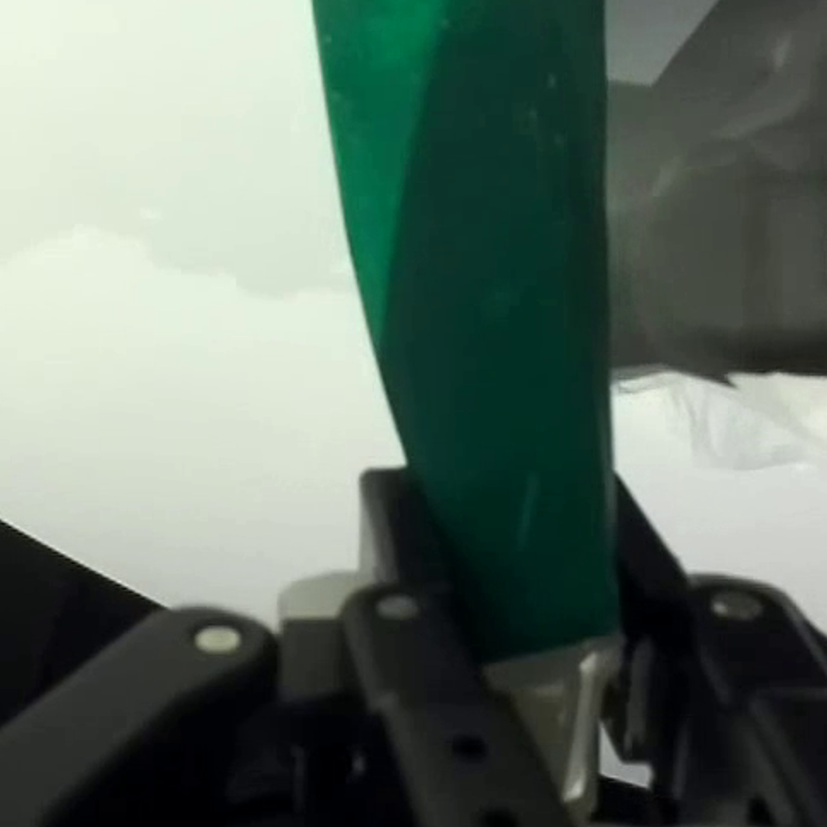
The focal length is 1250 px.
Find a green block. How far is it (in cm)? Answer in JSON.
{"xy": [475, 219], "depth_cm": 14.2}
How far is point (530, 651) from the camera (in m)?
0.142
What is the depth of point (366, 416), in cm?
33.2
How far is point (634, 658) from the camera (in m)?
0.139
